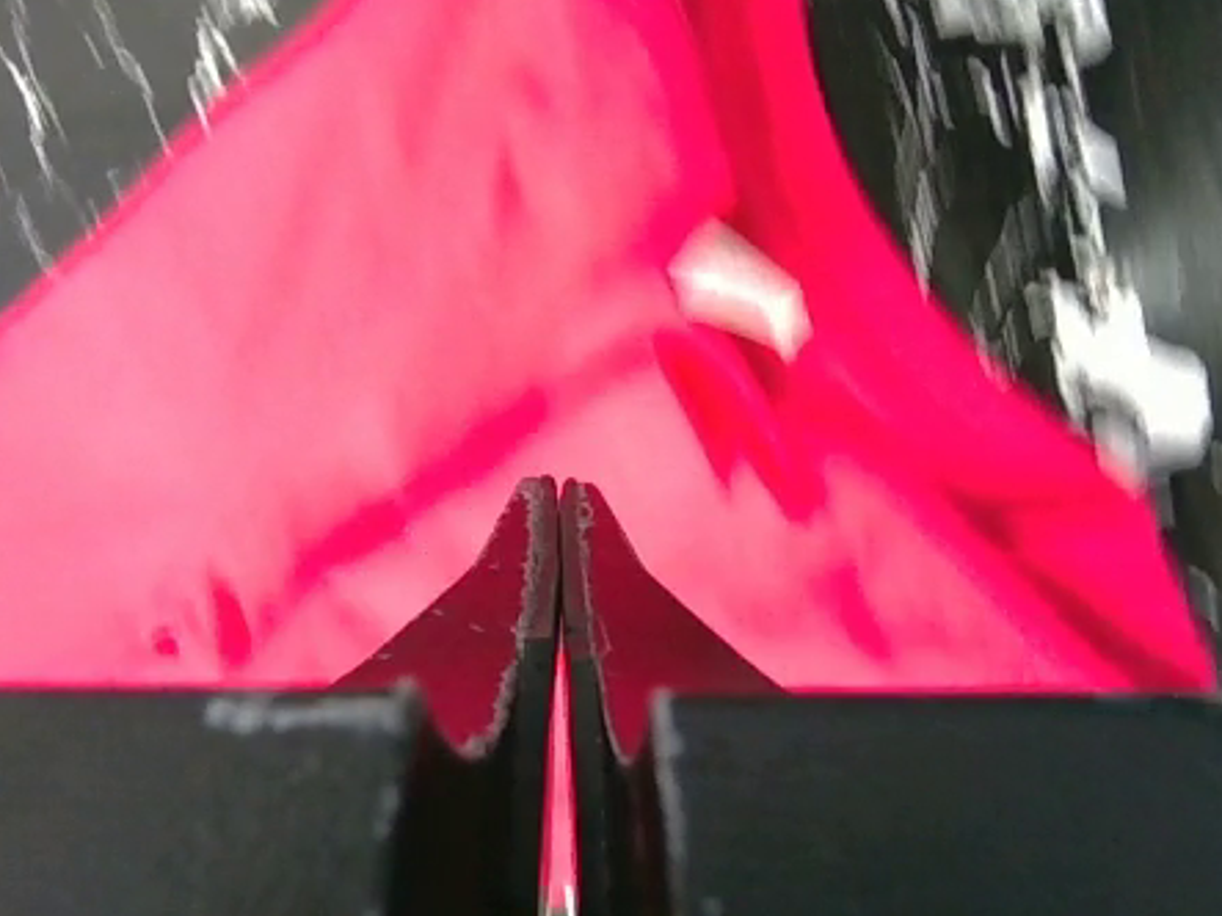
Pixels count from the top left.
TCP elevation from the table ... 10.7 cm
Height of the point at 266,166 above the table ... 0.0 cm
